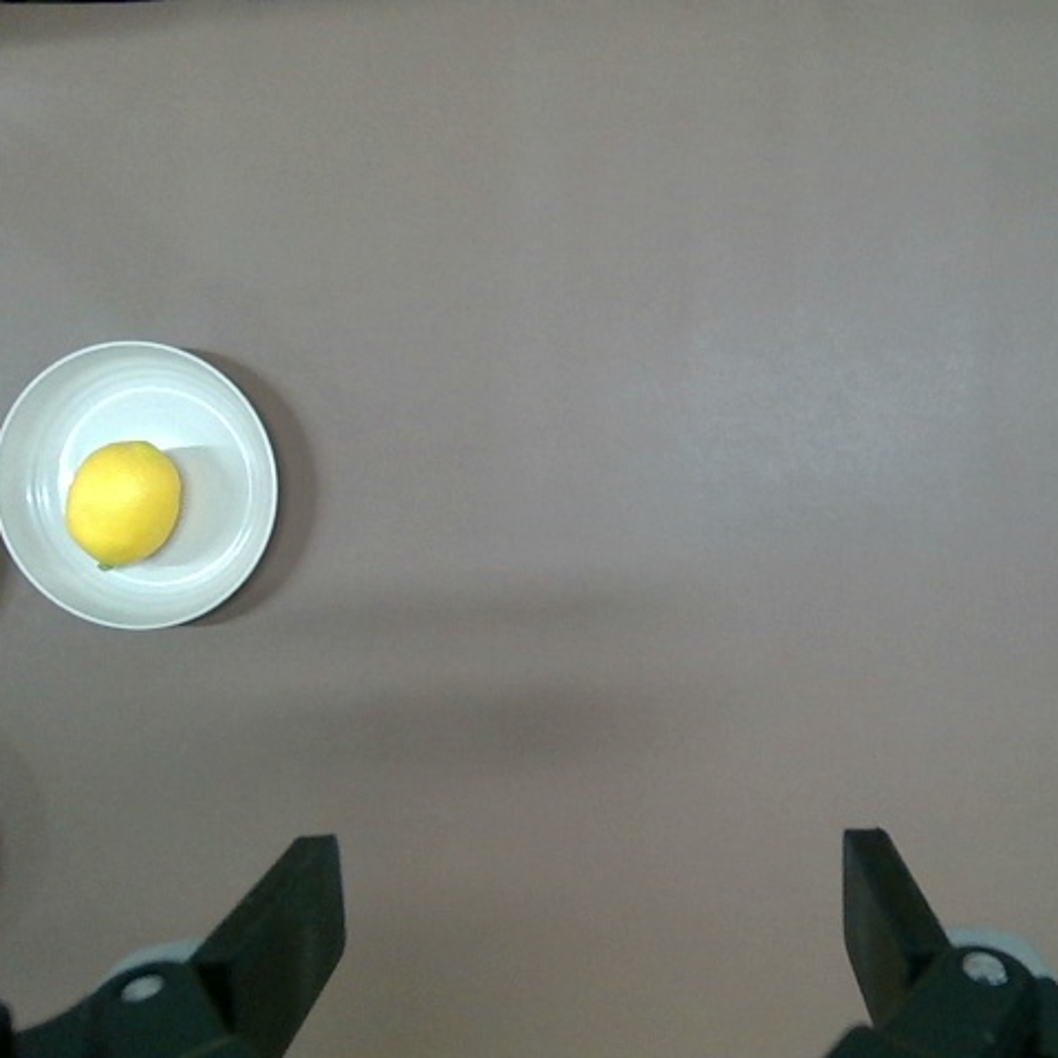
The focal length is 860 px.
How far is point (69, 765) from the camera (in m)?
0.609
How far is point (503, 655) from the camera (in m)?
0.600
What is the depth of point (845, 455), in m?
0.591
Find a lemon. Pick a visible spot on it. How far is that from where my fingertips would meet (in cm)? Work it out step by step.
Where the fingertips would meet: pixel (595, 843), depth ≈ 16.4 cm
Lemon: pixel (124, 494), depth ≈ 54.9 cm
Forward = object depth − fingertip depth = 54.9 − 16.4 = 38.5 cm
Right of the fingertips ≈ -33.1 cm
Down from the fingertips ≈ -8.4 cm
Total distance = √(forward² + right² + down²) = √(38.5² + (-33.1)² + (-8.4)²) = 51.5 cm
